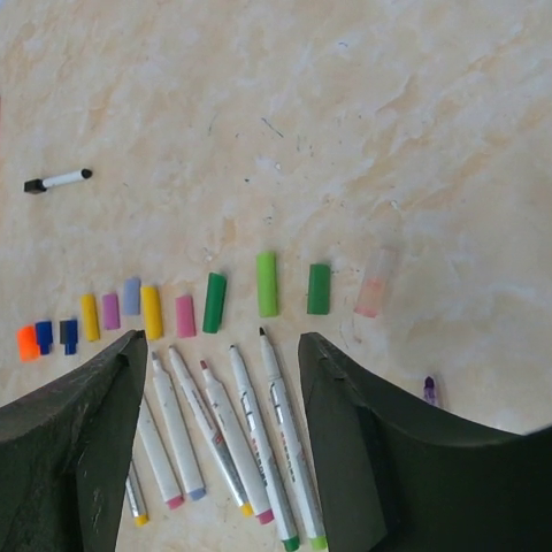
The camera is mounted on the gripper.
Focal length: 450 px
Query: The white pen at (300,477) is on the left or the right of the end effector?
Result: right
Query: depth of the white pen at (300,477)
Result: 268 millimetres
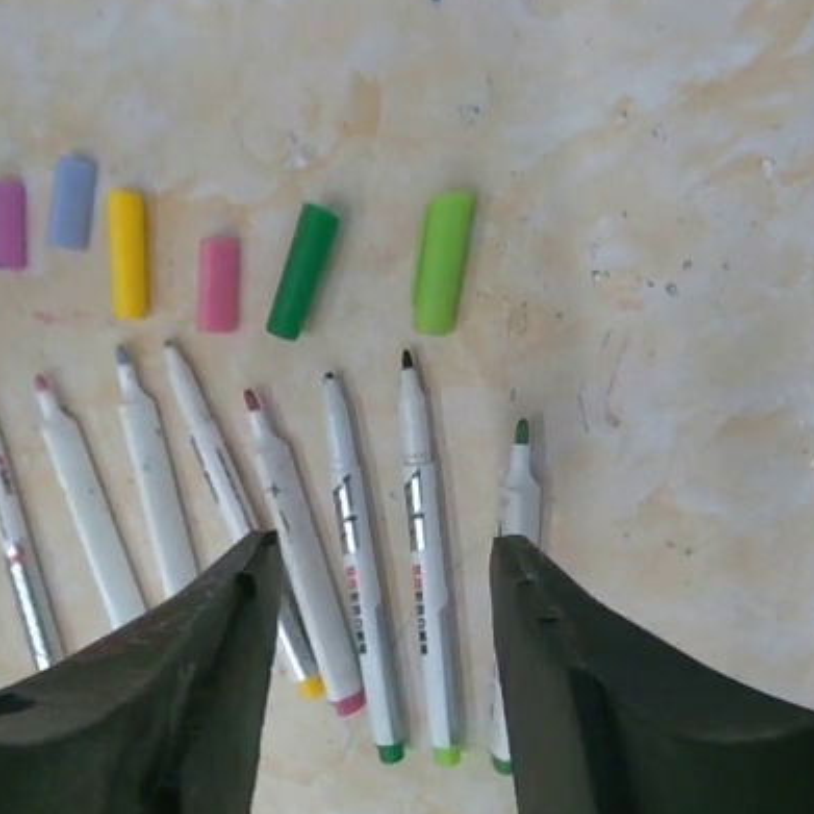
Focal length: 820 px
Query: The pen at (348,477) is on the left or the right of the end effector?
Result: left
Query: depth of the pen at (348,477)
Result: 259 millimetres
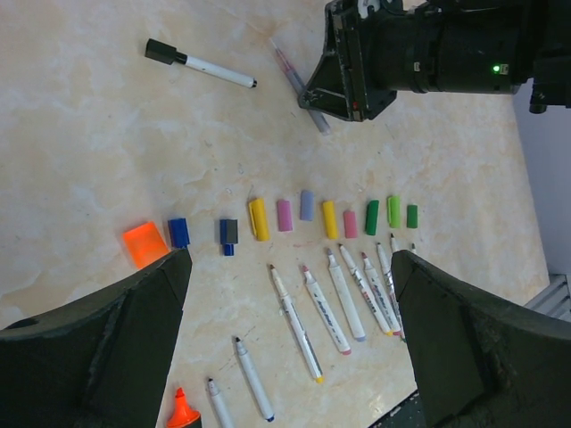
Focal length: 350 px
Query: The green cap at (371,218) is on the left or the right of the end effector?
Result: right
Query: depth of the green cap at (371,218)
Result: 412 millimetres
